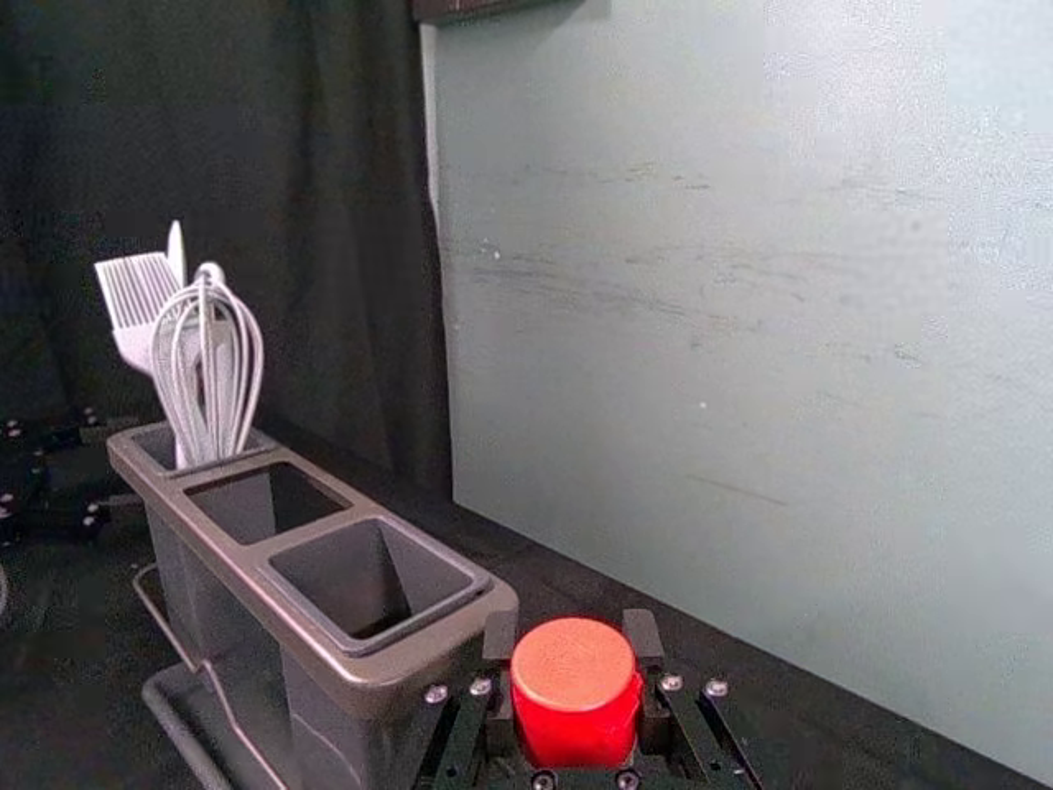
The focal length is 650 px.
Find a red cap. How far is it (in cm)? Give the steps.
Position in the image: (576, 678)
Edge pixels: (514, 692), (639, 692)
Apparent span = 639 - 514 = 125 px
Real span ≈ 2.6 cm
Depth = focal length * real span / apparent span = 650 * 2.6 / 125 = 13.5 cm
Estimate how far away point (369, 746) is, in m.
0.195
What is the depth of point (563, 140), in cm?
78.0
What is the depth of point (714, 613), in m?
0.802
